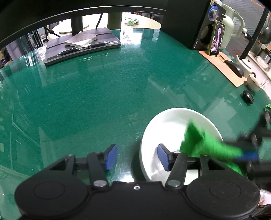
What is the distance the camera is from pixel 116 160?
158mm

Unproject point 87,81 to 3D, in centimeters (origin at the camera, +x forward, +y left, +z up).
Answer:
(22.8, 9.9, 6.8)

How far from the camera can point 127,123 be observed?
191 mm

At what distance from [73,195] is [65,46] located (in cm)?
37.4

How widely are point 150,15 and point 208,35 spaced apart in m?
2.527

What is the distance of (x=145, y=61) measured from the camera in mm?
292

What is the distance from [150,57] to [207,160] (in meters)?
0.298

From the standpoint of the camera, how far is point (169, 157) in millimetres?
101

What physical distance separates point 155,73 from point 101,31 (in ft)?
0.853

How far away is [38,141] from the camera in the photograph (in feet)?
0.490

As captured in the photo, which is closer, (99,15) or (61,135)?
(61,135)

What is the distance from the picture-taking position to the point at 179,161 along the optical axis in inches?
3.33

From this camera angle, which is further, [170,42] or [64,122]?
[170,42]

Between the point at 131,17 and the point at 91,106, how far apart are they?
699 mm

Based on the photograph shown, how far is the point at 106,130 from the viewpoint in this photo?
0.589 feet

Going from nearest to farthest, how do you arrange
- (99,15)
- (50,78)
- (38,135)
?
(38,135) < (50,78) < (99,15)

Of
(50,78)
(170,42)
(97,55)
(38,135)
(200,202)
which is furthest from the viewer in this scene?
(170,42)

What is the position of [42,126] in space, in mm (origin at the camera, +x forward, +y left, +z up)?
(163, 156, -17)

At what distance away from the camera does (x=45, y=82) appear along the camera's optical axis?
21.4cm

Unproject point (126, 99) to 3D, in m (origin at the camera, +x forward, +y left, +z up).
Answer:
(0.216, 0.019, 0.029)

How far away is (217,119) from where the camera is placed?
224mm

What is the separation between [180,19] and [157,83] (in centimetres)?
34.6

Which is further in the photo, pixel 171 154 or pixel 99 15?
pixel 99 15
